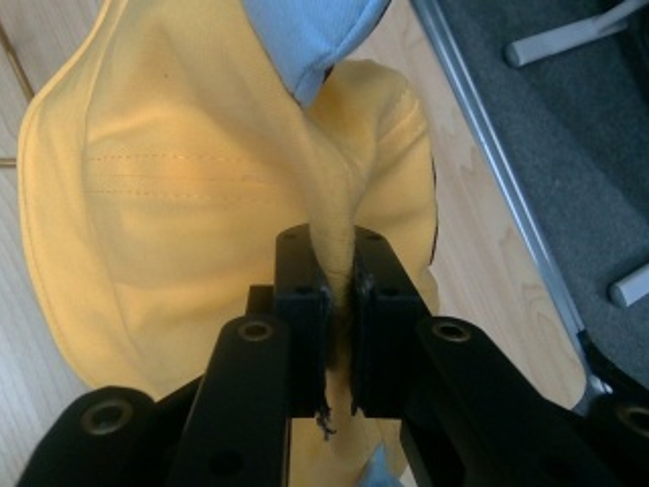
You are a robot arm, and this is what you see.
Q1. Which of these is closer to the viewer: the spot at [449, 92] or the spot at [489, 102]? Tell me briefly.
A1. The spot at [449, 92].

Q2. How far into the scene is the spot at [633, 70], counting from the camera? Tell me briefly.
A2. I'd say 147 centimetres.

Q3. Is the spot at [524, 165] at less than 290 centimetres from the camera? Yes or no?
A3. Yes

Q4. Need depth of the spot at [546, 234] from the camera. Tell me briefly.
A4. Roughly 125 centimetres from the viewpoint.

